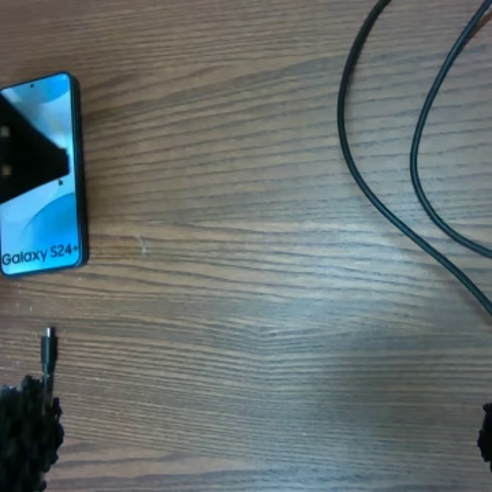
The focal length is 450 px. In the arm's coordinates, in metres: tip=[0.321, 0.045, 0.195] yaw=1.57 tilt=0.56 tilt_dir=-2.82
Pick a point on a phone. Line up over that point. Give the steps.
Phone: pixel (43, 217)
Where the gripper would land: (340, 327)
Gap right in the image ≈ -0.228 m
Gap up in the image ≈ 0.078 m
Image right, in the arm's axes = (cos(yaw), sin(yaw)) = (cos(1.57), sin(1.57)) = (0.001, 1.000)
Image up, in the arm's axes = (-sin(yaw), cos(yaw)) = (-1.000, 0.001)
Move = gap right × image right + gap up × image up = -0.228 × (0.001, 1.000) + 0.078 × (-1.000, 0.001) = (-0.078, -0.228) m
Goal = tip + move = (0.321, 0.045) + (-0.078, -0.228) = (0.243, -0.183) m
Distance to move = √((-0.078)² + (-0.228)²) = 0.241 m
Lined up before the move (within 0.02 m)? 0.241 ≥ 0.02, so no
